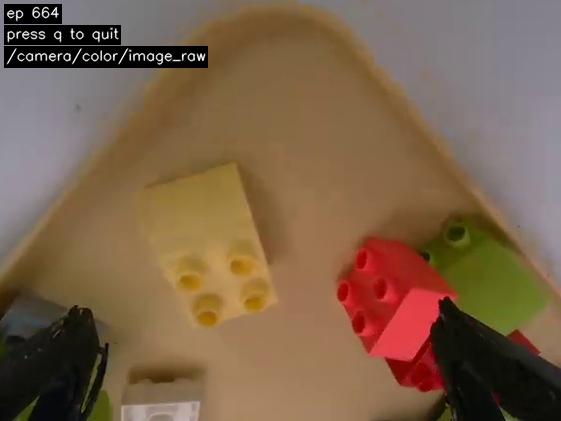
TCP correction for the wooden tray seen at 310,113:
right by 0.016 metres, then up by 0.042 metres
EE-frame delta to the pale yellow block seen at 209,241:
left by 0.016 metres, then up by 0.008 metres, then forward by 0.027 metres
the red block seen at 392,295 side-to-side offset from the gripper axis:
right by 0.044 metres
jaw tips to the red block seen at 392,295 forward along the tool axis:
0.028 metres
